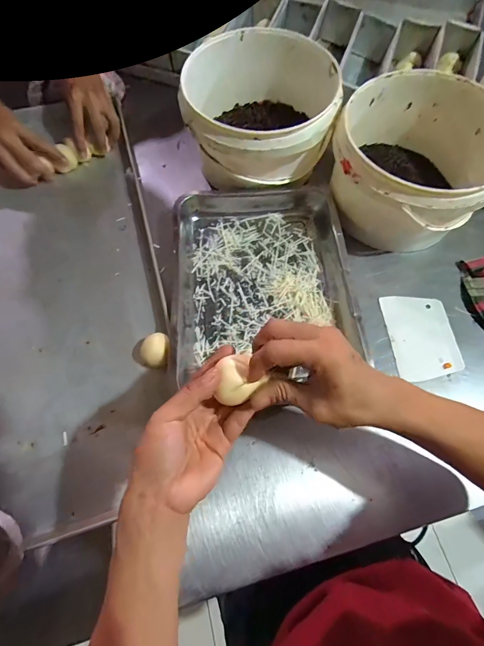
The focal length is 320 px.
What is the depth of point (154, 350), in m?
0.425
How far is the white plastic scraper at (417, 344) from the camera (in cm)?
46.7
